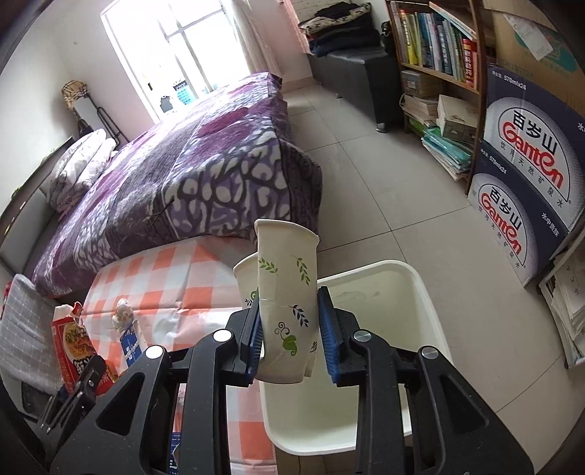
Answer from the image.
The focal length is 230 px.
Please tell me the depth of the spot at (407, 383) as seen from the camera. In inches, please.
2.4 in.
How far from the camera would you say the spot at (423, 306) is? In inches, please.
9.3 in.
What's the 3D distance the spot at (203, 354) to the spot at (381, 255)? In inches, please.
23.0 in.
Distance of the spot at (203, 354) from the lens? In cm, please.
6.5 cm.
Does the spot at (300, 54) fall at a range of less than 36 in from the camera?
No.
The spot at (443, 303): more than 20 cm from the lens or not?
Yes.
